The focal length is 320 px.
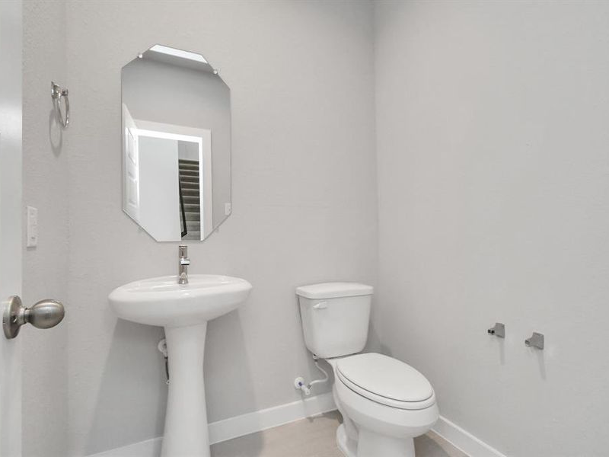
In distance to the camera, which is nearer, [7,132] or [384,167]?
[7,132]

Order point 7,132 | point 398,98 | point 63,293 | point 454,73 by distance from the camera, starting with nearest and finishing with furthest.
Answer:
point 7,132, point 63,293, point 454,73, point 398,98

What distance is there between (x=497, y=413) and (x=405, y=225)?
0.95 m

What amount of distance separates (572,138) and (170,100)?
64.9 inches

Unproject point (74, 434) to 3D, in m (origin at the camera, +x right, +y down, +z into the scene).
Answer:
(-0.96, 0.85, 1.31)

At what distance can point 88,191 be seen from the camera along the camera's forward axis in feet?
4.45

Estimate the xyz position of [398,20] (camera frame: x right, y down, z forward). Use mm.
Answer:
(544, -1203, 1884)

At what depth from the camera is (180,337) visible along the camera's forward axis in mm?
1268

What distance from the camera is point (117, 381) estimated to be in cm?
140

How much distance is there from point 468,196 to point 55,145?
5.58ft

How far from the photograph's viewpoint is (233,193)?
5.39 ft

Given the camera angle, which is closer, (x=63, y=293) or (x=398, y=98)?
(x=63, y=293)

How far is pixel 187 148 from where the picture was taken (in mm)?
1568

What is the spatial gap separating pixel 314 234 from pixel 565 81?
4.05 ft

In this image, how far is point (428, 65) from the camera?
169cm

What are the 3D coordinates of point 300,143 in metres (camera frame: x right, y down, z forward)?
(-0.02, -0.48, 1.82)

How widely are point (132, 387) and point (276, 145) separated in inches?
53.7

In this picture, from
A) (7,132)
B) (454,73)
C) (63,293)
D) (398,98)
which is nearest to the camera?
(7,132)

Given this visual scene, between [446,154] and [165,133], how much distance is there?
4.47 ft

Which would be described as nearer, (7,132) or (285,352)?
(7,132)

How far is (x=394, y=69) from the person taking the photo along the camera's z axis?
191 centimetres

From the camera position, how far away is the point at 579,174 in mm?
1122

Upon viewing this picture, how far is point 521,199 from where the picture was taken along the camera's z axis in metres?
1.29
